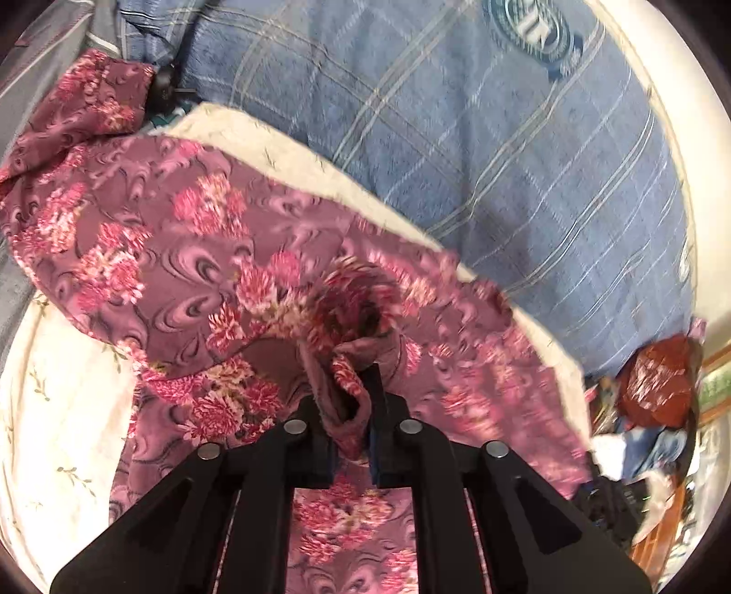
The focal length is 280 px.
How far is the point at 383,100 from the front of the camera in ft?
0.713

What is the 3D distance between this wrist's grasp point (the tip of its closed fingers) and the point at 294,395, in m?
0.033

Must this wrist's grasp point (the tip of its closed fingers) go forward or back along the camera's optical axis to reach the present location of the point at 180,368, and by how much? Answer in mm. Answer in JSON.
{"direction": "back", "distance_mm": 21}

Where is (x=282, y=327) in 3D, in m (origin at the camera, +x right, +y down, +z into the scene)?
(-0.037, 0.015, 0.145)

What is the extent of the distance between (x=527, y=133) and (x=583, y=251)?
0.619 feet

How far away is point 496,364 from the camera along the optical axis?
0.256 m

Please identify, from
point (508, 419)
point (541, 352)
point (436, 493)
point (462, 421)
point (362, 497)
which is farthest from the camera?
point (541, 352)

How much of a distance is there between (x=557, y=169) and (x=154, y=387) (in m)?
0.403

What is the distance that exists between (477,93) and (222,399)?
12.62 inches

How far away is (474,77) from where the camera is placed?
0.191 m

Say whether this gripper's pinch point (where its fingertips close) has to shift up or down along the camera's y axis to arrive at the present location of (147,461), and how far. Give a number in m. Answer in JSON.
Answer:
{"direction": "down", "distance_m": 0.035}

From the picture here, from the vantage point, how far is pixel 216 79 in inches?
7.84

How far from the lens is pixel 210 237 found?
14.3cm

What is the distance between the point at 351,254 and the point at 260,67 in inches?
8.51

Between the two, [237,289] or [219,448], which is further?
[237,289]

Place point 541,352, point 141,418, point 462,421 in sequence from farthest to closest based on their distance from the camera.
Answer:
point 541,352, point 462,421, point 141,418

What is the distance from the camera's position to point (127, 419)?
9.2 centimetres

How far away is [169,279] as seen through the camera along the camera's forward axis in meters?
0.118

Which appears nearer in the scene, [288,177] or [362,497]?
[362,497]

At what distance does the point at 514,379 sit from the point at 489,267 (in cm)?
14.4

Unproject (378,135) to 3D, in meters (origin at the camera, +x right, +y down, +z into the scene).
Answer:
(0.025, -0.160, 0.241)

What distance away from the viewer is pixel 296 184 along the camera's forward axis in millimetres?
221

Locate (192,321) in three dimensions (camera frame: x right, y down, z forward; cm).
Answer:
(-7.7, 1.1, 11.9)

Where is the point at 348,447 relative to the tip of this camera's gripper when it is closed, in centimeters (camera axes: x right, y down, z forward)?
(-0.1, 1.4, -4.7)

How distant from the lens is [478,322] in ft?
0.835

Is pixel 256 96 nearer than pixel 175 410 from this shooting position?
No

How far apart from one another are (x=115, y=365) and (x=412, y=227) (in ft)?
0.974
